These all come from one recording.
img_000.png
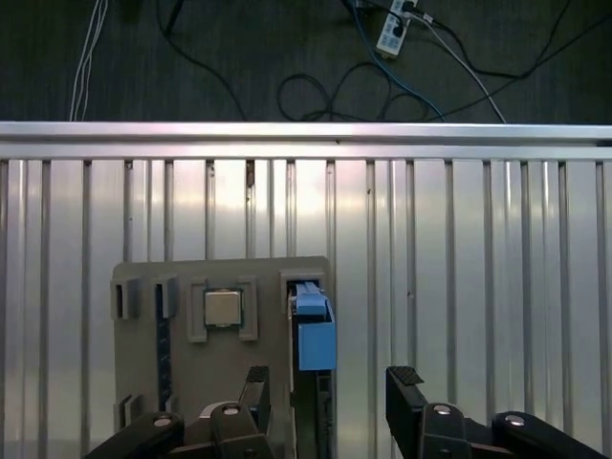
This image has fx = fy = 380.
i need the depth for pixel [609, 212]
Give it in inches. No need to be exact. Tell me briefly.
Looks like 15 in.
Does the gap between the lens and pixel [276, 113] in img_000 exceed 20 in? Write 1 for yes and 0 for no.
1
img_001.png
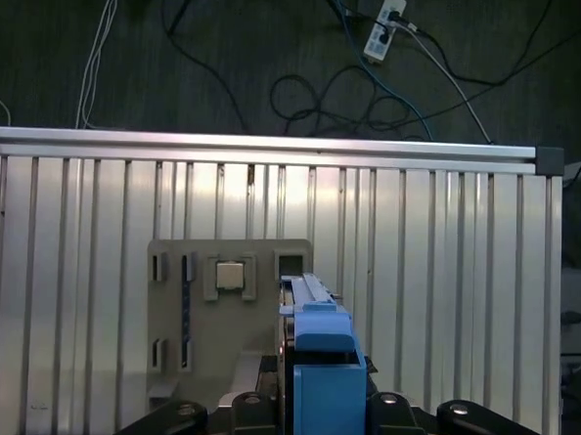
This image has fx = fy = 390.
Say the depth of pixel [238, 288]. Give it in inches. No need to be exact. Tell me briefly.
Depth: 19 in.
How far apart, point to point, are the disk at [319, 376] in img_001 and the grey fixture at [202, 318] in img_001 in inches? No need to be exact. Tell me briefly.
The distance is about 16 in.
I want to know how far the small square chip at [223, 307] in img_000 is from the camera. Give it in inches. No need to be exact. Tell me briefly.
It's about 14 in away.
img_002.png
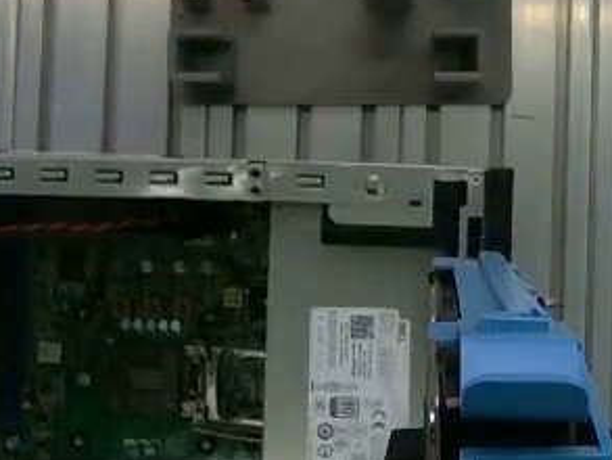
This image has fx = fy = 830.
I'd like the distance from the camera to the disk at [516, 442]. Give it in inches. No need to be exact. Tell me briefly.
The disk at [516, 442] sits about 5 in away.
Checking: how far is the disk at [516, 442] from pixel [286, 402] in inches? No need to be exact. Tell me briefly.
Just about 10 in.
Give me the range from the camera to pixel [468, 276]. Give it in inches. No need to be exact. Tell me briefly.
Roughly 7 in.
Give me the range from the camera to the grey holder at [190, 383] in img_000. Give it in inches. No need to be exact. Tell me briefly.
That's 14 in.
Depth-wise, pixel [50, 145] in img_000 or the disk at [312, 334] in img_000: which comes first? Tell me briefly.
Going with the disk at [312, 334] in img_000.
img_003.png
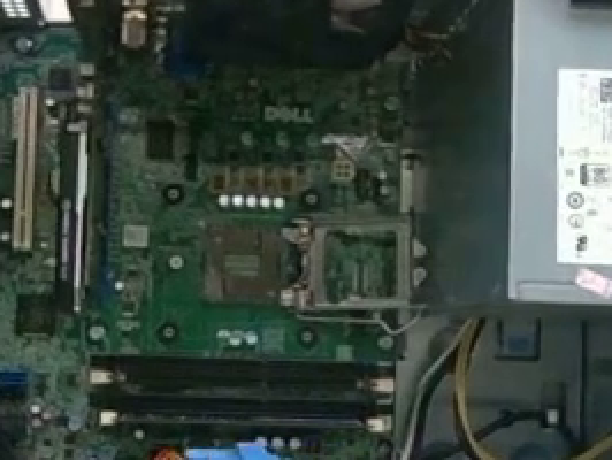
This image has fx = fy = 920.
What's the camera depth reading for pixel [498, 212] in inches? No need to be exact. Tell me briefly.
15 in or so.
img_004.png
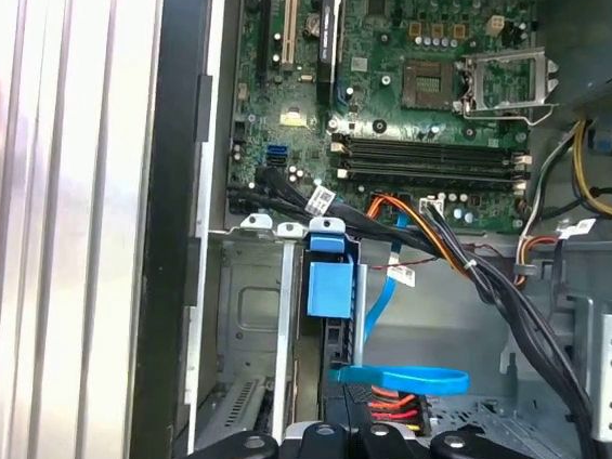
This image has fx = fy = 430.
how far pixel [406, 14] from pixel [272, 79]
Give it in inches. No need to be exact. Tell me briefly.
The distance is about 5 in.
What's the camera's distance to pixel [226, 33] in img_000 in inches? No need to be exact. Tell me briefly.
Depth: 48 in.
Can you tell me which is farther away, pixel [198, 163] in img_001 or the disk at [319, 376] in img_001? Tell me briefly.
It would be pixel [198, 163] in img_001.
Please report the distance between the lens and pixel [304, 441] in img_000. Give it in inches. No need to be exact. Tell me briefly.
It's roughly 8 in from the lens.
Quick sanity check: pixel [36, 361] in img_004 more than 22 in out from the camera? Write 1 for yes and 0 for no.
0
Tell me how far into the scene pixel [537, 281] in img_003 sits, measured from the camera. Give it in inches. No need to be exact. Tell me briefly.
Somewhere near 15 in.
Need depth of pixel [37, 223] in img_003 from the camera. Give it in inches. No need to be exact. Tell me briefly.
19 in or so.
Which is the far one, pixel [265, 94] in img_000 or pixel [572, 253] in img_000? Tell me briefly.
Looks like pixel [265, 94] in img_000.
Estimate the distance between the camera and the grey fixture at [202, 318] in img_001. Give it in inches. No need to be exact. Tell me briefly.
Depth: 19 in.
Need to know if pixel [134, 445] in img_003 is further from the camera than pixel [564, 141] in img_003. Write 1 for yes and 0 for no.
1
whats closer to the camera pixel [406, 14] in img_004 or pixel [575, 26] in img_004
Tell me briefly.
Closer: pixel [575, 26] in img_004
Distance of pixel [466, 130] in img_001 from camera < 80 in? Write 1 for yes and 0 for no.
1
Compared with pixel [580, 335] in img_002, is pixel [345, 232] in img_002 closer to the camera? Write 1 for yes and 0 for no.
1
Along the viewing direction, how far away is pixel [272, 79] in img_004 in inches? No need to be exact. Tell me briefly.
Looks like 14 in.
